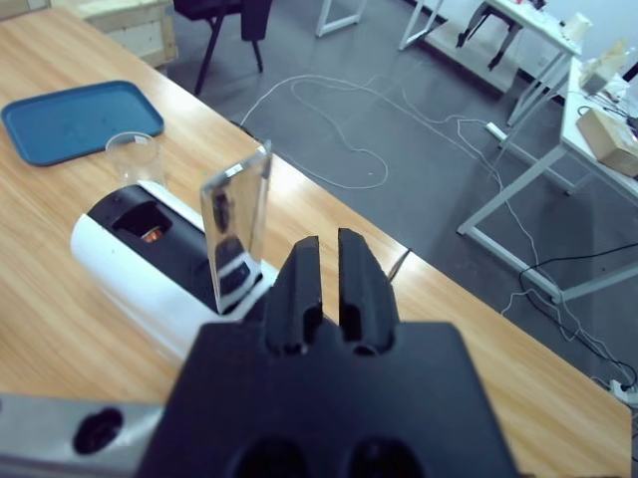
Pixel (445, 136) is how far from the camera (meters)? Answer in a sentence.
Pixel (445, 136) has a depth from the camera of 2.33 m.
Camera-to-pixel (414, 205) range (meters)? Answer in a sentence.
Along the camera's viewing axis, pixel (414, 205) is 1.82 m out.
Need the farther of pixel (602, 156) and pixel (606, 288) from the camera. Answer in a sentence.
Comparing pixel (602, 156) with pixel (606, 288), the object at greater depth is pixel (606, 288).
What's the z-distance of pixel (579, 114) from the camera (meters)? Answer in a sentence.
The distance from the camera to pixel (579, 114) is 1.38 m.
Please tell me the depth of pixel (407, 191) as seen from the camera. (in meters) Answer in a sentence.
The range from the camera to pixel (407, 191) is 1.86 m.
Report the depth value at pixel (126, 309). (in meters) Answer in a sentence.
From where the picture was taken, pixel (126, 309) is about 0.30 m away.
